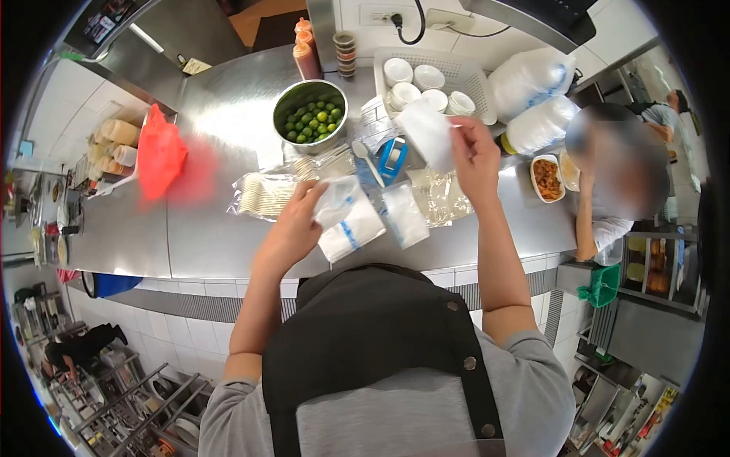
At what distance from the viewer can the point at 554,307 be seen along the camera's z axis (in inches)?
59.55

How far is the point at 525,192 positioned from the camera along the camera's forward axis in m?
0.597

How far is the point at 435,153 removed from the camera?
33.2 centimetres

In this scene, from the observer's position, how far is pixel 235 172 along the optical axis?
559 mm

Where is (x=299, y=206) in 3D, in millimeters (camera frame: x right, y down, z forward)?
(-91, -43, 339)

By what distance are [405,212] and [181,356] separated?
7.465 feet

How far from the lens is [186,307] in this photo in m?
1.428

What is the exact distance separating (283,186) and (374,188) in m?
0.223

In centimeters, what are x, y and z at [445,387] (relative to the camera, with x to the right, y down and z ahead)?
(8.1, 14.5, 17.8)

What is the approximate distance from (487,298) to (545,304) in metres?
1.907

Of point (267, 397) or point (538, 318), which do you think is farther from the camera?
point (538, 318)

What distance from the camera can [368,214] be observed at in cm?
56.4

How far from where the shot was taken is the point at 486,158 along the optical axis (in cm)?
27.2

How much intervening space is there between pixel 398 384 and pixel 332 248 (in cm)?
40.3

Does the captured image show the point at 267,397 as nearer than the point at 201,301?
Yes

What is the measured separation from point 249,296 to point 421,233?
1.335 ft

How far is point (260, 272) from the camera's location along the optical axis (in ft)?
1.080

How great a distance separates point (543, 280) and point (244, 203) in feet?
7.115

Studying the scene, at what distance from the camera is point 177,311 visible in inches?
56.48

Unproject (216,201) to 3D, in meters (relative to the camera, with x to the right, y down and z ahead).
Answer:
(-0.400, -0.094, 0.560)
